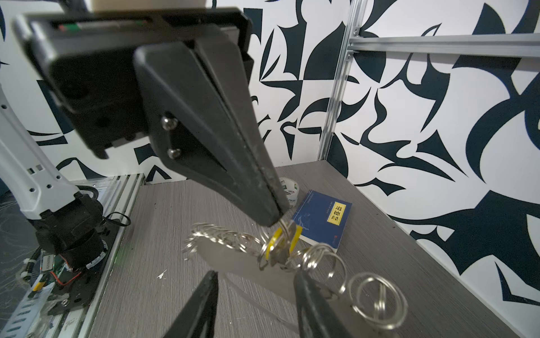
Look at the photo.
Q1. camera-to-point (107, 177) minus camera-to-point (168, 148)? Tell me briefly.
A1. by 55.3 cm

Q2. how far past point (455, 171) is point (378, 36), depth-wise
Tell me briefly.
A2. 13.5 cm.

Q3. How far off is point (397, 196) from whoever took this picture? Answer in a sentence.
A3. It's roughly 55.5 cm from the lens.

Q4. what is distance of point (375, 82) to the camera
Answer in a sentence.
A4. It's about 58.4 cm away.

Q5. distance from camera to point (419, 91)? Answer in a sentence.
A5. The depth is 47.5 cm.

